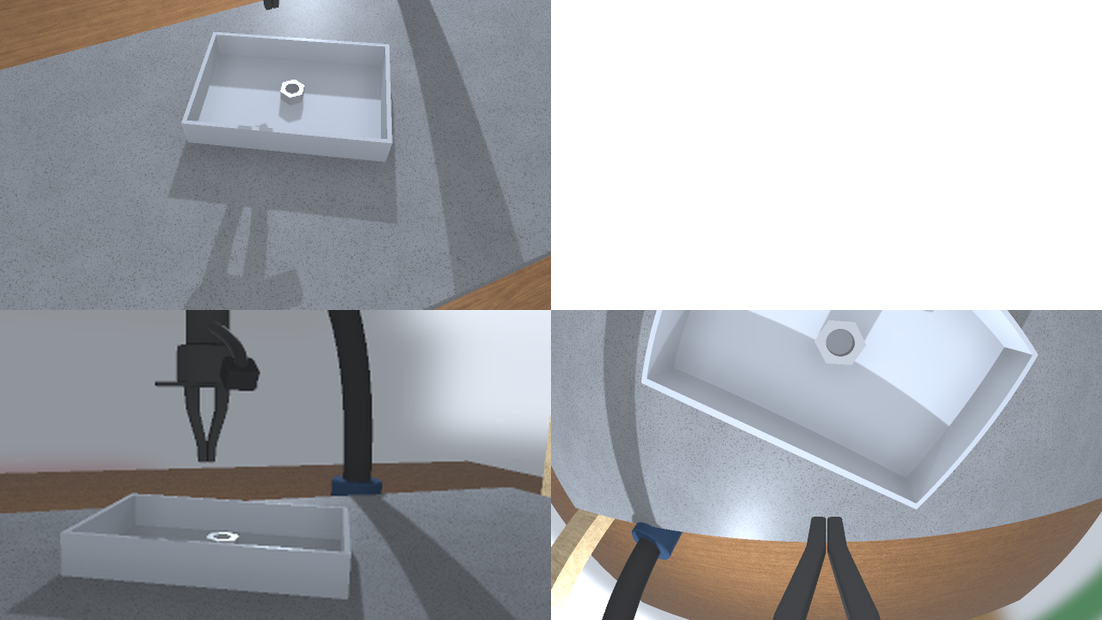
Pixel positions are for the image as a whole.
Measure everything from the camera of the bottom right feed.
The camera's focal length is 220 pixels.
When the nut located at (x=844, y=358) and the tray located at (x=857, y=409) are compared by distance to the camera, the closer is the nut.
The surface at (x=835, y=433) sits 19.9cm from the camera.
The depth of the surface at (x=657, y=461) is 22.2cm.
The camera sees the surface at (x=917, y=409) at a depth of 18.4cm.
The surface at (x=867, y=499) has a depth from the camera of 24.8cm.
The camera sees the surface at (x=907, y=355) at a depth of 15.8cm.
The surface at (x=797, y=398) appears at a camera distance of 18.1cm.
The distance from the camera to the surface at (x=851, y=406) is 18.5cm.
